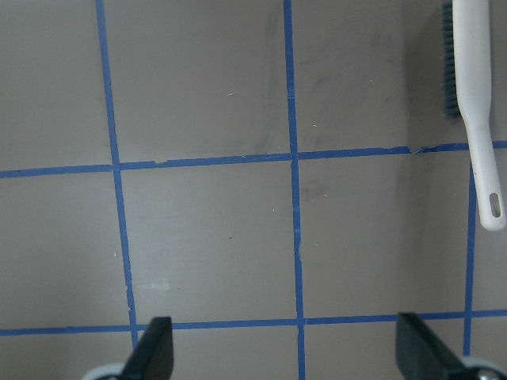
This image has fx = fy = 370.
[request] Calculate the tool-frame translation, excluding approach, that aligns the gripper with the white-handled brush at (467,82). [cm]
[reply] right 23.1, up 15.5
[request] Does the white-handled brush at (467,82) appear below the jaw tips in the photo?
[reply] no
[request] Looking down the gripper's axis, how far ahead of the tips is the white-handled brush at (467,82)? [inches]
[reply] 11.1
